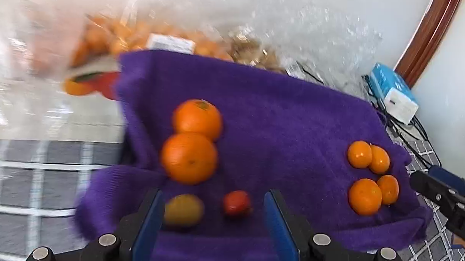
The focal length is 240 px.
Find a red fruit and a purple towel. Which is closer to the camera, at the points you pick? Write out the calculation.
Red fruit: at (236, 204), depth ~ 16.6 cm
Purple towel: at (289, 131), depth ~ 26.1 cm
Compare the depths: 16.6 < 26.1
Closer to the camera: red fruit
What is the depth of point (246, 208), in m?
0.167
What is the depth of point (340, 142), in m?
0.272
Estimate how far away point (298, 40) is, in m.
0.332
